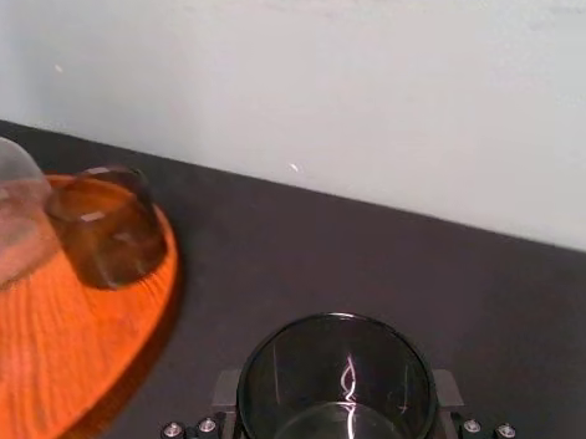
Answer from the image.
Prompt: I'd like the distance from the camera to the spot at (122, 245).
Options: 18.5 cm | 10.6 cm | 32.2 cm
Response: 32.2 cm

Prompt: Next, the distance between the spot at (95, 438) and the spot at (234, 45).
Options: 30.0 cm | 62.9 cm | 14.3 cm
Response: 30.0 cm

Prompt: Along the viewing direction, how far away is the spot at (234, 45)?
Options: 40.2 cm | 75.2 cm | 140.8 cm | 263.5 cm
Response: 40.2 cm

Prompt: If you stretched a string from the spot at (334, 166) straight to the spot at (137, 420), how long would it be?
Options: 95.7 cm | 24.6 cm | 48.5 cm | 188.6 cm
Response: 24.6 cm

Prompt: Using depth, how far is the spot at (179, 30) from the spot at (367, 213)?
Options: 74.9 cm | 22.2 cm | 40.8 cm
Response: 22.2 cm

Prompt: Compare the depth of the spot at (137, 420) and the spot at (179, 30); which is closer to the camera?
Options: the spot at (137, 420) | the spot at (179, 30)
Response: the spot at (137, 420)

